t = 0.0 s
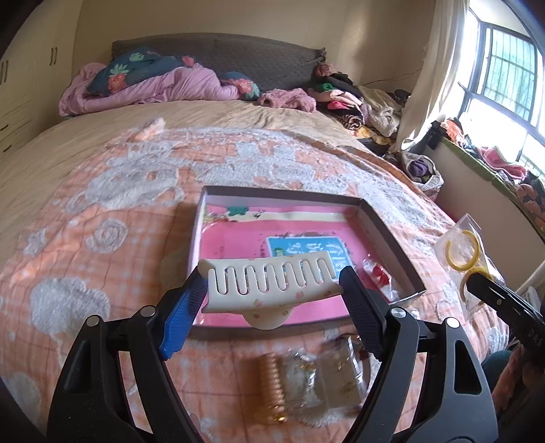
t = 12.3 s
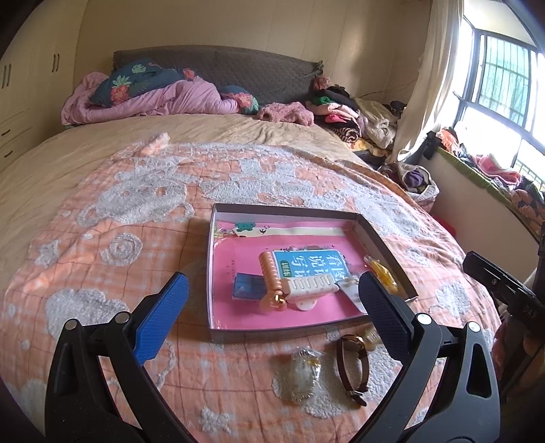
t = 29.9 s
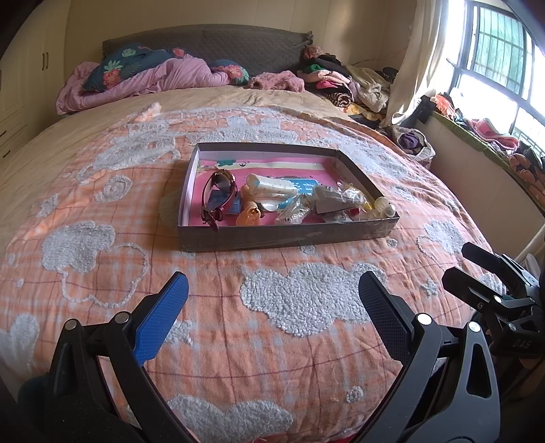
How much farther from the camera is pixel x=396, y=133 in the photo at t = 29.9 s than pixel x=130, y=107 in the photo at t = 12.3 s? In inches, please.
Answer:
14.8
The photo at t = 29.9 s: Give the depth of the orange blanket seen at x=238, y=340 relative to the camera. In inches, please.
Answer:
6.6
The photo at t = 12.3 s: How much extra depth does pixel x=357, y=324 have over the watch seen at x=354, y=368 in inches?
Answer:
1.9
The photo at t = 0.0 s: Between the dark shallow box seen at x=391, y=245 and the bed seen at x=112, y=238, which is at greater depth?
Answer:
dark shallow box
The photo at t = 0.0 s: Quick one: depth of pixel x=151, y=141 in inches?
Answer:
20.3
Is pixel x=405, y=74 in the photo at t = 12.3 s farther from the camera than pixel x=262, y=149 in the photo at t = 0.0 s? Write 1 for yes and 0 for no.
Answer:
1
